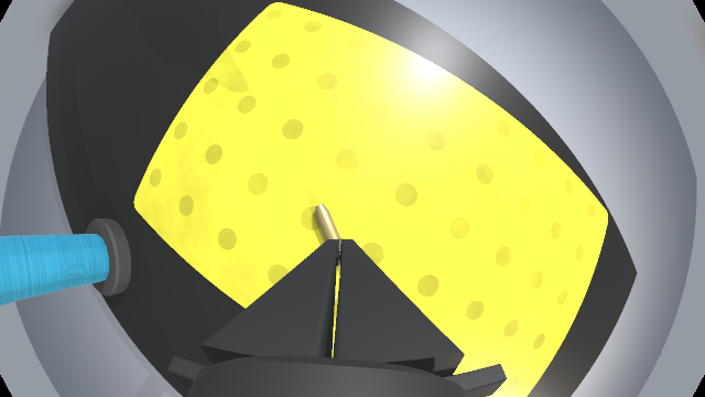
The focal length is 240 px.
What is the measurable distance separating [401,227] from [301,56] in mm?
184

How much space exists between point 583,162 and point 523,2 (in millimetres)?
1275

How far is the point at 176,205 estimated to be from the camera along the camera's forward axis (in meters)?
0.191

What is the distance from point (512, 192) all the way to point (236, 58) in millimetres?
305

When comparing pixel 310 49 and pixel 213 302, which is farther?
pixel 310 49

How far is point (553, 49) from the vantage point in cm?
105.3

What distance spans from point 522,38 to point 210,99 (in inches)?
68.63

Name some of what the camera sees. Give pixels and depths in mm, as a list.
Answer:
- plug (326, 223): 181 mm

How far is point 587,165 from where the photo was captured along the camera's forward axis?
969mm

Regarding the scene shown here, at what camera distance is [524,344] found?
0.180m

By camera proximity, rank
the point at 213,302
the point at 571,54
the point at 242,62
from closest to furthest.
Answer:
1. the point at 213,302
2. the point at 242,62
3. the point at 571,54

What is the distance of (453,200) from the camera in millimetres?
194

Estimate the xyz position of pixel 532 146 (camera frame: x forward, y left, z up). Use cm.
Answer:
(20.1, -18.5, 5.4)

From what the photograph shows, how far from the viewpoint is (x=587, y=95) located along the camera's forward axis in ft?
3.359

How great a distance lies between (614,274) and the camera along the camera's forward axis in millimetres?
189

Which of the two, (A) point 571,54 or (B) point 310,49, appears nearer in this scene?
(B) point 310,49

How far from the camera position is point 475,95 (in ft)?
0.672

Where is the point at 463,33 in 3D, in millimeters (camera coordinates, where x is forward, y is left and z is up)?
(1031, -604, 899)
